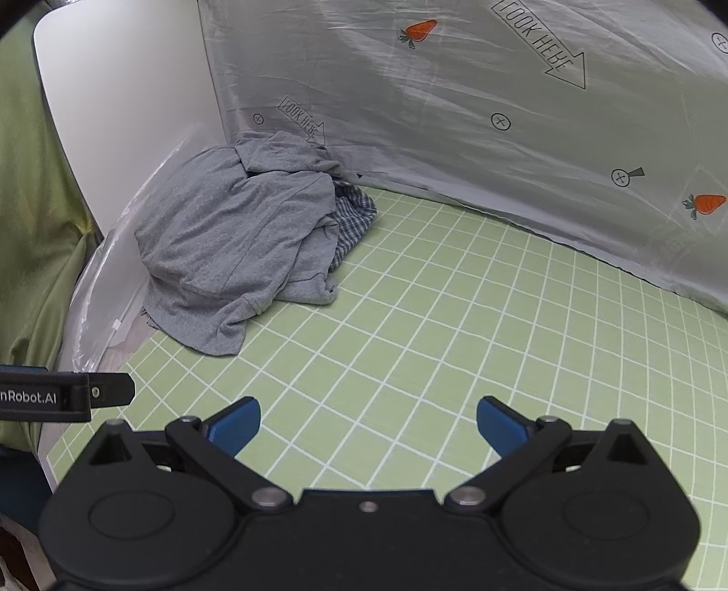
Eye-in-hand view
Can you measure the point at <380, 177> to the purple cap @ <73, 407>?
I don't see any purple cap in this image.

what is distance of the green grid mat @ <455, 318> to the camera
36.1 cm

At which pixel can you see a grey sheet, and how far away, in centimetres?
<501, 91>, 37.5 cm

How far is the crumpled grey garment @ <232, 246> from me, looking through this camera?
40.0 cm

Give a pixel on a white panel, and its distance along the optical axis in centimetres.
<128, 100>, 41.8 cm

